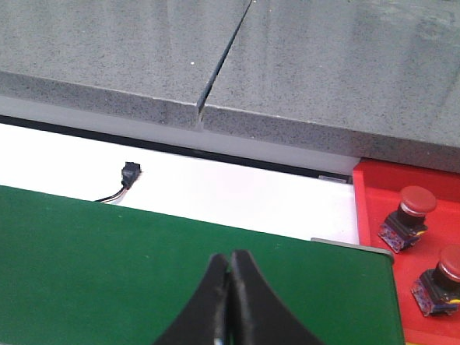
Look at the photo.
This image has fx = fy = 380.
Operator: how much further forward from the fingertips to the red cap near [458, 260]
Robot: About 20.9 centimeters
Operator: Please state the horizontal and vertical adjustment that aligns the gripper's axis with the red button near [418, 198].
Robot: Right 19.9 centimeters / down 9.4 centimeters
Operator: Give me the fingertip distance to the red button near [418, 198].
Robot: About 35.7 centimeters
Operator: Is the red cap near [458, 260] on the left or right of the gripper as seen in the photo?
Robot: Right
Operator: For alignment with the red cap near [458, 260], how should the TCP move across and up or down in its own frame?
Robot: Right 20.7 centimeters / down 12.4 centimeters
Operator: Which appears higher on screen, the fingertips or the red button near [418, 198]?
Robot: The red button near [418, 198]
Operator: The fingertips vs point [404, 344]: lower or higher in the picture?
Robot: Higher
